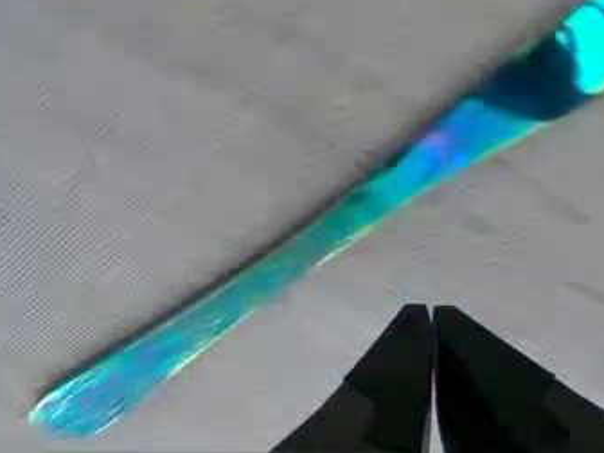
> How much depth separates the point at (x=541, y=417) from the spot at (x=401, y=178)? Answer in mm.
68 millimetres
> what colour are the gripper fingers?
black
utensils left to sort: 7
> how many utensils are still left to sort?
there are 7 utensils left to sort.
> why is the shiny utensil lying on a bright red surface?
the surface it's lying on is actually grey, not bright red.
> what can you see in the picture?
i can see a shiny utensil on a plain surface, plus the gripper's fingers at the bottom edge.
